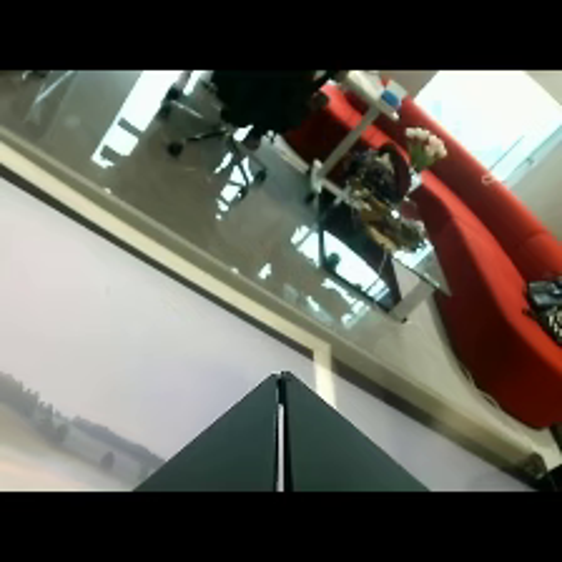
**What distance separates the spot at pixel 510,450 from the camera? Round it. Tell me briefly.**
55 in from the camera.

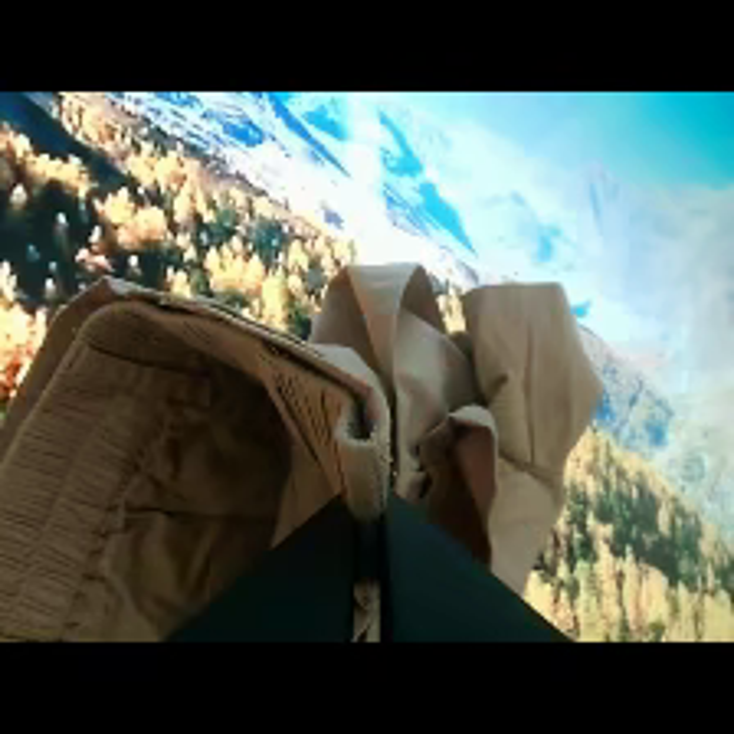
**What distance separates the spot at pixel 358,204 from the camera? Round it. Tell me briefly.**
17 in from the camera.

